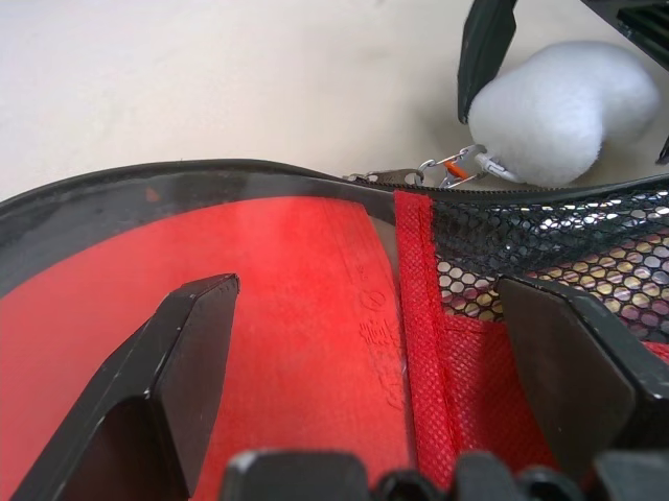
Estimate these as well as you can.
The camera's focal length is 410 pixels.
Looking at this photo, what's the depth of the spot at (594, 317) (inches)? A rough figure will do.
approx. 3 inches
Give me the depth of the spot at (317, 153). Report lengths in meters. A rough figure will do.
approx. 0.19 meters
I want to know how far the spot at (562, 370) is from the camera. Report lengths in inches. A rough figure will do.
approx. 3 inches
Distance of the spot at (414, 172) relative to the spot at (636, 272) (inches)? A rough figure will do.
approx. 3 inches
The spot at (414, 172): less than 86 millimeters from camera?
no
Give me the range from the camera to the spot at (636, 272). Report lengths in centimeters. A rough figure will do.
approx. 11 centimeters
